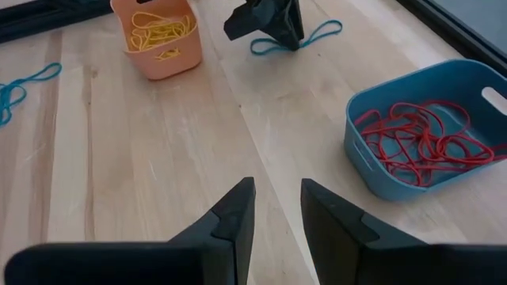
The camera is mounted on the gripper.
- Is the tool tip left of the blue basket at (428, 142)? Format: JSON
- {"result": true}
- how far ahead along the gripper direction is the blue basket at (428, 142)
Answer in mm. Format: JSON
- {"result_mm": 151}
